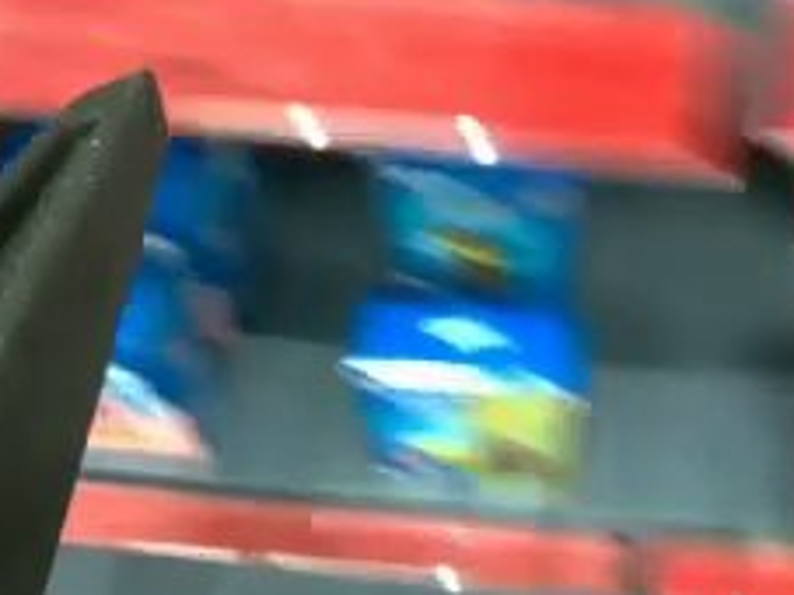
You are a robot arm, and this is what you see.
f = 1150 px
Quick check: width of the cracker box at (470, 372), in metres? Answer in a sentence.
The real-world width of the cracker box at (470, 372) is close to 0.103 m.
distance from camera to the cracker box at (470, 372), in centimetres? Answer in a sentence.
The range from the camera to the cracker box at (470, 372) is 51.0 cm.
